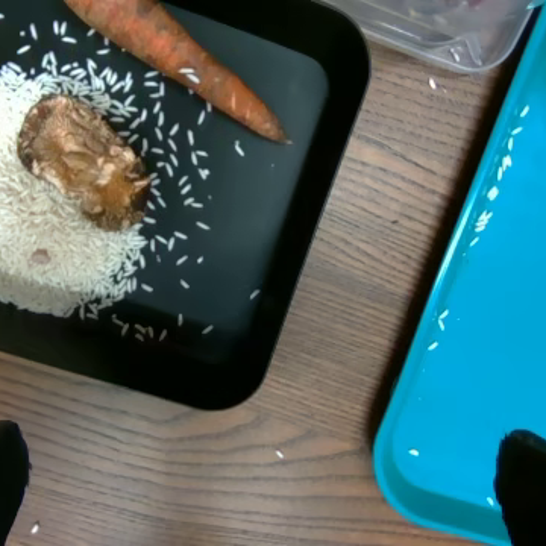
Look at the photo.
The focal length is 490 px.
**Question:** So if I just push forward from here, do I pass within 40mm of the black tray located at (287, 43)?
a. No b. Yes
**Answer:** a

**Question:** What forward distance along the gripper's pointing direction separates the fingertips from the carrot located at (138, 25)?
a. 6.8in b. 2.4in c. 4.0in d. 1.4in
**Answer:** a

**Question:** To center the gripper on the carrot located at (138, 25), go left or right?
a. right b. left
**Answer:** b

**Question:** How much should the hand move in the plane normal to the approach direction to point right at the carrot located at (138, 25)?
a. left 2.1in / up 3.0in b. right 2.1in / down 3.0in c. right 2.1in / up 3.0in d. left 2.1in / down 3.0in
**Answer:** a

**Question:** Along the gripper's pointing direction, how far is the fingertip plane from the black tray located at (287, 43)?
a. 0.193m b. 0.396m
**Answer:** a

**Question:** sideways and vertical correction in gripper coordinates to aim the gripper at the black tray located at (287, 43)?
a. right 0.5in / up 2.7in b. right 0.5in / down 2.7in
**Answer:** a

